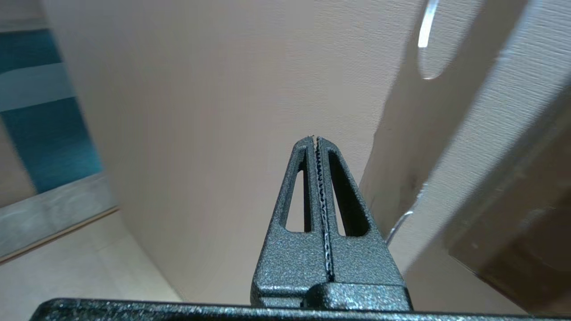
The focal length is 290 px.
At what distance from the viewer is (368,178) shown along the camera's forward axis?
0.613ft

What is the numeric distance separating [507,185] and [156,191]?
0.581 meters

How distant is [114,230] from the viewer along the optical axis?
1056 mm

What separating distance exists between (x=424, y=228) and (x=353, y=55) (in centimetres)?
10.9

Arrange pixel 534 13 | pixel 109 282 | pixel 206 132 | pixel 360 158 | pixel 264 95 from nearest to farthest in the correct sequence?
pixel 534 13
pixel 360 158
pixel 264 95
pixel 206 132
pixel 109 282

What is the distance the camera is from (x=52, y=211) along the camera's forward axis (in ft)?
3.556

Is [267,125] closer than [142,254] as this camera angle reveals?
Yes

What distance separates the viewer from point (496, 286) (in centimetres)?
14.9

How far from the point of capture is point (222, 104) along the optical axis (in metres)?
0.279

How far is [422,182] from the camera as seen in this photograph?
0.158m

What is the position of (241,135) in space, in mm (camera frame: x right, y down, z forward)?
(-43, -25, 279)

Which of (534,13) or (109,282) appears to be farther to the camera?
(109,282)

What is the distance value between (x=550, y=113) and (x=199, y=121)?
0.298m

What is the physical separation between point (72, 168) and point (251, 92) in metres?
1.400

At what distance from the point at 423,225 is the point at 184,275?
0.710 metres

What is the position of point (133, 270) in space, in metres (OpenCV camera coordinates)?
(-0.512, 0.367, 0.955)

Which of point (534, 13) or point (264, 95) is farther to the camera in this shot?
point (264, 95)

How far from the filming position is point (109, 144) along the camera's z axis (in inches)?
27.90

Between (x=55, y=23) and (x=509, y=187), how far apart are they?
802mm

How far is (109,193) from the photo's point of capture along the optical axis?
1.166 metres

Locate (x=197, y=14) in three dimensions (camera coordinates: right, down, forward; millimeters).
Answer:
(-76, -126, 246)

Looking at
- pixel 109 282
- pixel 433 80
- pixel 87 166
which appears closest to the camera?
pixel 433 80

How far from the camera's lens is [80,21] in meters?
0.469
